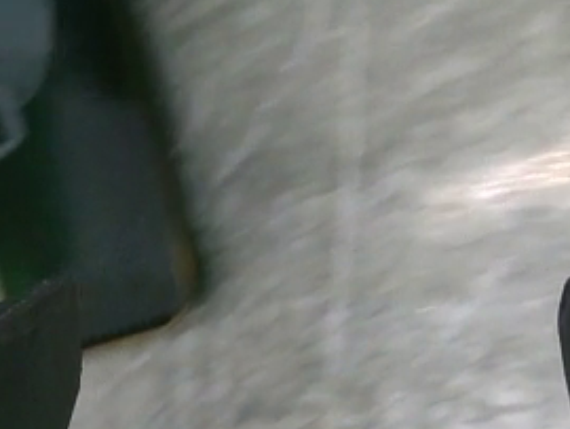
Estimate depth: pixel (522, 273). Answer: 34.3 cm
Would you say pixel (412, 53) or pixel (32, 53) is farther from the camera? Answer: pixel (32, 53)
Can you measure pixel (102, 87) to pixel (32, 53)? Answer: 5.5 cm
